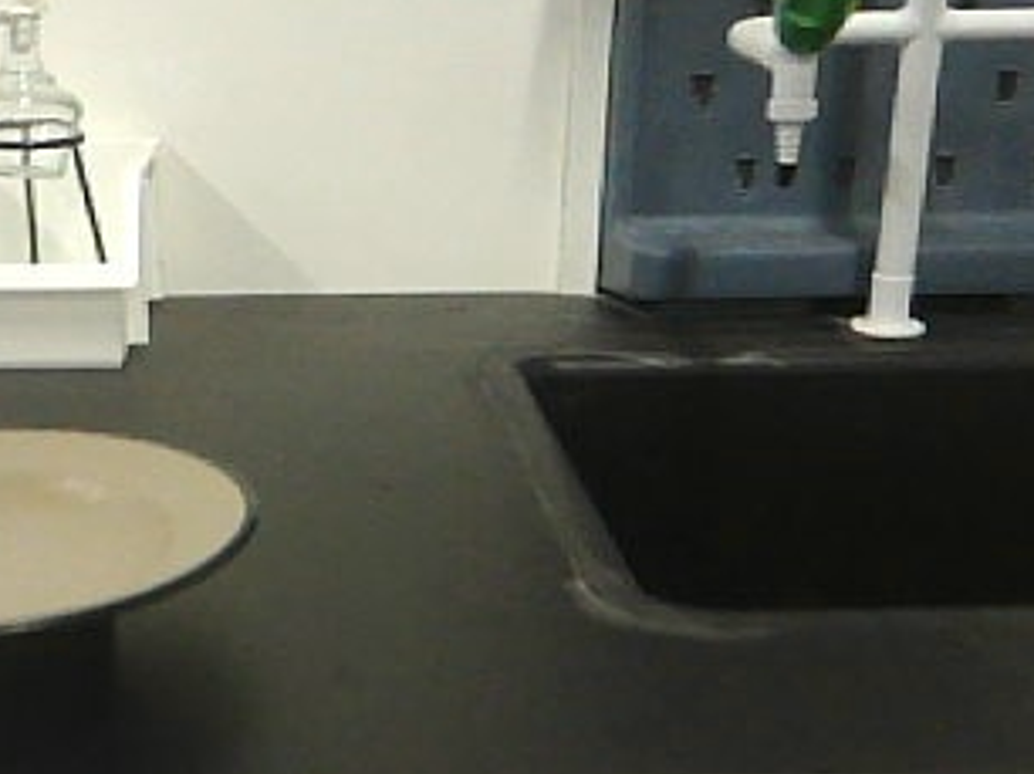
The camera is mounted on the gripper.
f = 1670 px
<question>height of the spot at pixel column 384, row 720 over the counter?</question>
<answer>about 0.0 centimeters</answer>
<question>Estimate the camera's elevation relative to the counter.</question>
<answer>about 27.1 centimeters</answer>
